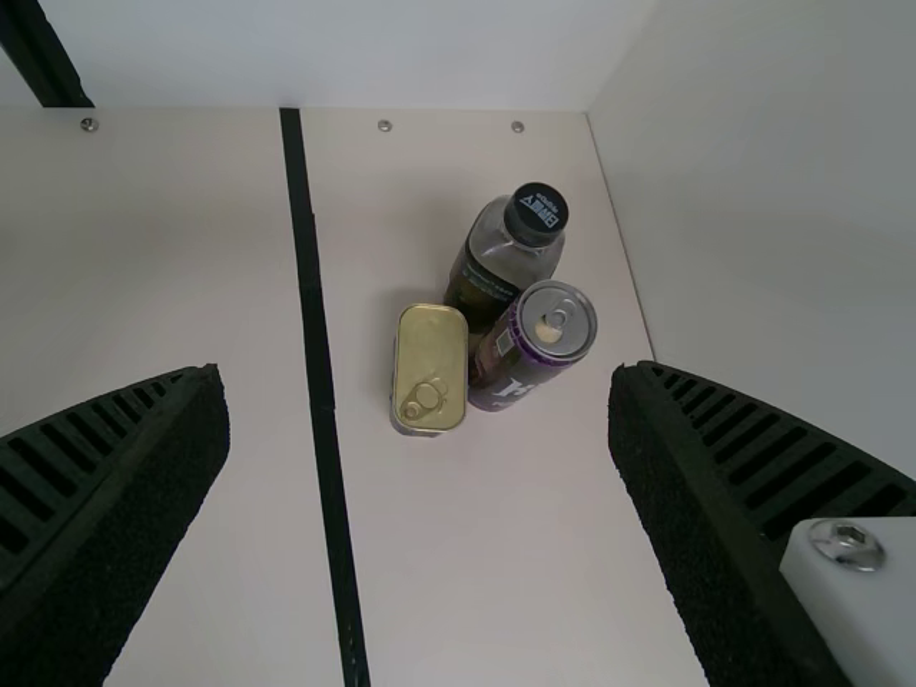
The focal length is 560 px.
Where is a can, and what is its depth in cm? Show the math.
Position in the image: (546, 332)
Endpoints: (500, 318), (553, 376)
Apparent size = √((553 − 500)² + (376 − 318)²) = 79 px
Actual size ≈ 5.1 cm
Depth = focal length × actual size / apparent size = 560 × 5.1 / 79 = 36.2 cm
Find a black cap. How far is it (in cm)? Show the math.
Position in the image: (536, 215)
Endpoints: (522, 243), (550, 186)
Apparent size = √((550 − 522)² + (243 − 186)²) = 64 px
Actual size ≈ 4.3 cm
Depth = focal length × actual size / apparent size = 560 × 4.3 / 64 = 37.6 cm
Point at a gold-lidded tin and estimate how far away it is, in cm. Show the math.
Position in the image: (431, 344)
Endpoints: (427, 436), (431, 306)
Apparent size = √((431 − 427)² + (436 − 306)²) = 130 px
Actual size ≈ 10.3 cm
Depth = focal length × actual size / apparent size = 560 × 10.3 / 130 = 44.4 cm
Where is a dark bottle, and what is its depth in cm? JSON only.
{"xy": [513, 246], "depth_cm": 37.9}
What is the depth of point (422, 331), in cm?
44.2
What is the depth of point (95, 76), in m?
0.458
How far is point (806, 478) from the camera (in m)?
0.076
